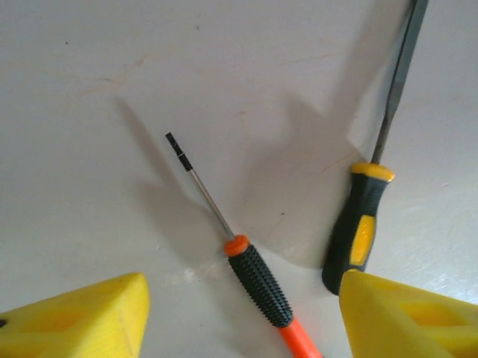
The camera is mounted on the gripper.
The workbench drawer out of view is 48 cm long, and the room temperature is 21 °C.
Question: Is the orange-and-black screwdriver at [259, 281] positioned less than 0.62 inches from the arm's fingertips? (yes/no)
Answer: No

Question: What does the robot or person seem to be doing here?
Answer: It looks like the gripper is being positioned over hand tools on a pale surface, perhaps to pick one up.

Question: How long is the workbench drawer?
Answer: The workbench drawer is 48 cm long.

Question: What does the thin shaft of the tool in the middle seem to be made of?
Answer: Metal, with a dark tip

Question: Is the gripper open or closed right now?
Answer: The gripper is open, with a wide gap between its two yellow fingers.

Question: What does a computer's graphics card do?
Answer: A graphics card processes and produces the images shown on a computer's screen.

